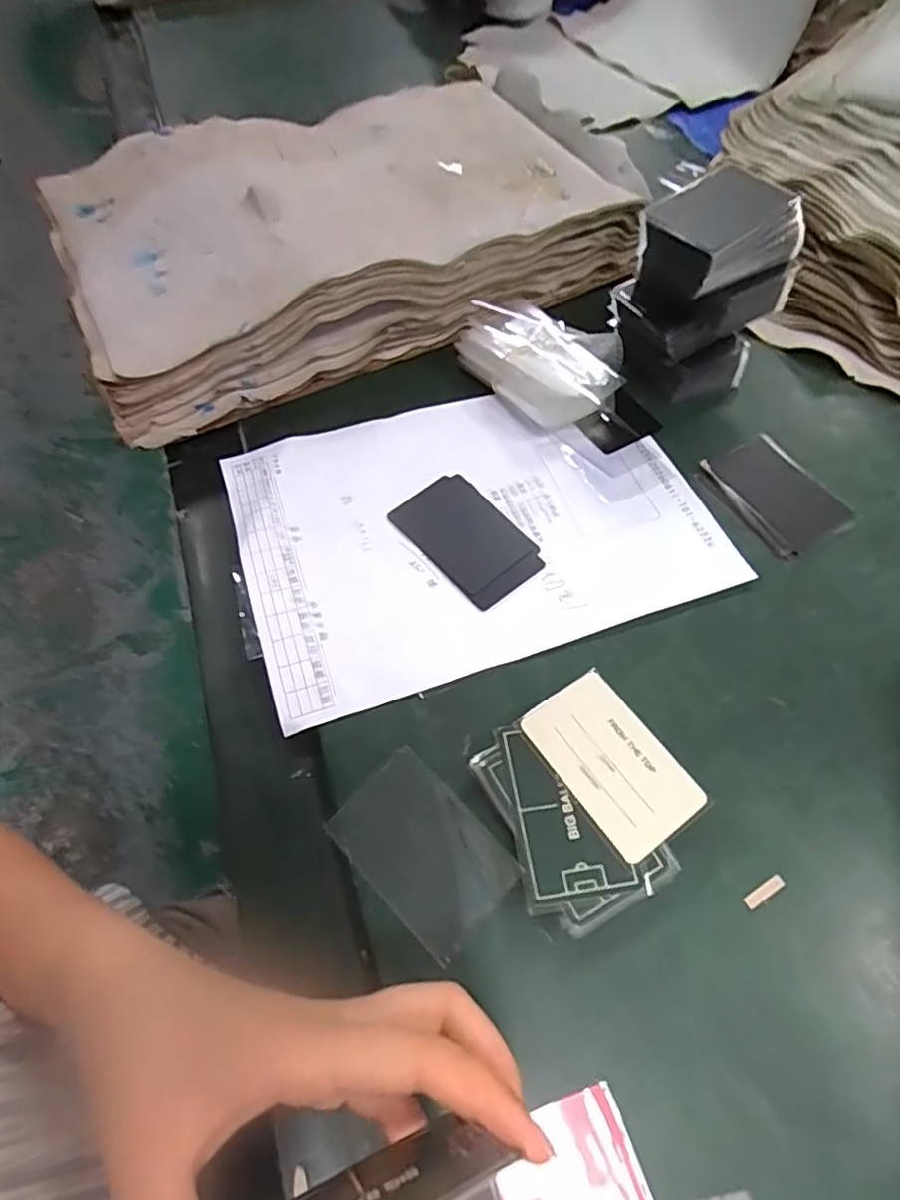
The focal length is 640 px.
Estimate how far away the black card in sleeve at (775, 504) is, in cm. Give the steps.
Edge pixels: (730, 449), (822, 541)
Real size ≈ 8.8 cm
Size in the image = √((822 − 730)² + (541 − 449)²) = 130 px
Depth = focal length × real size / size in the image = 640 × 8.8 / 130 = 43.3 cm
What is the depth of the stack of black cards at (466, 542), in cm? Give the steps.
Edge pixels: (419, 491), (518, 588)
Real size ≈ 9.0 cm
Size in the image = √((518 − 419)² + (588 − 491)²) = 139 px
Depth = focal length × real size / size in the image = 640 × 9.0 / 139 = 41.4 cm
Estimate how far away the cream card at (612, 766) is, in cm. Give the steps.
Edge pixels: (557, 692), (672, 836)
Real size ≈ 9.2 cm
Size in the image = √((672 − 557)² + (836 − 692)²) = 184 px
Depth = focal length × real size / size in the image = 640 × 9.2 / 184 = 32.0 cm
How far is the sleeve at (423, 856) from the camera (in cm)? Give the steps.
Edge pixels: (360, 786), (484, 920)
Real size ≈ 8.9 cm
Size in the image = √((484 − 360)² + (920 − 786)²) = 183 px
Depth = focal length × real size / size in the image = 640 × 8.9 / 183 = 31.1 cm
